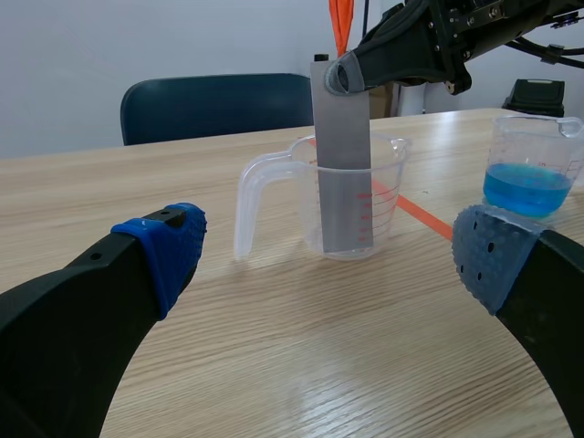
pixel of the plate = column 343, row 156
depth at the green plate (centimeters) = not in view
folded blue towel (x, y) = no folded blue towel in view
